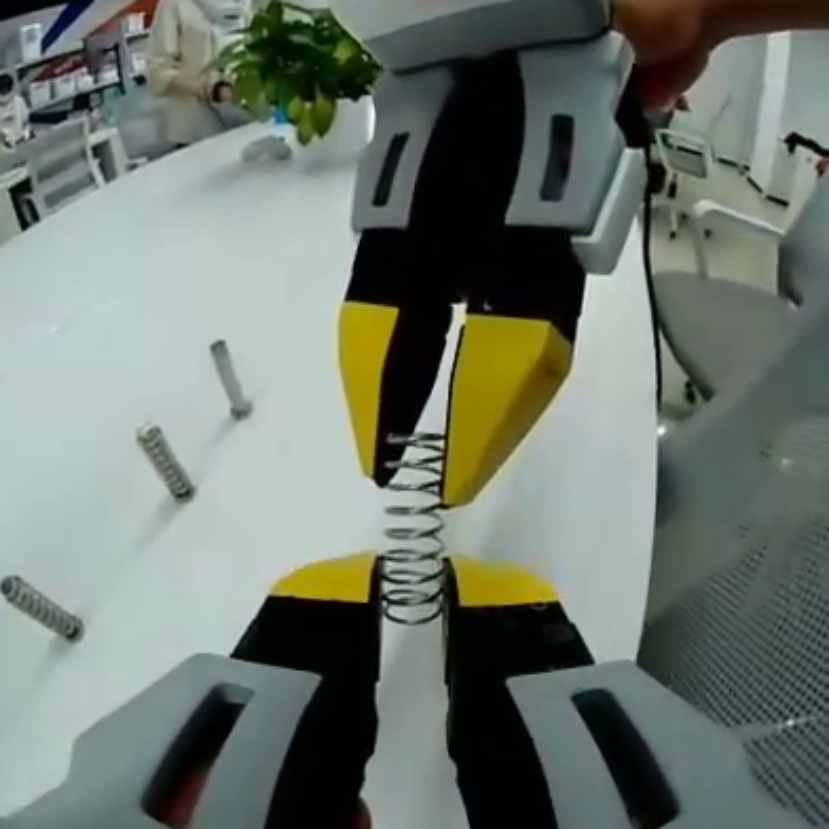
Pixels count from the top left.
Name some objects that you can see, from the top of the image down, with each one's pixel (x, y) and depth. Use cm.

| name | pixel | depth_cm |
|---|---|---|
| green potted plant | [299, 62] | 59.7 |
| gray mesh chair | [138, 117] | 171.5 |
| metal bolt | [220, 354] | 25.4 |

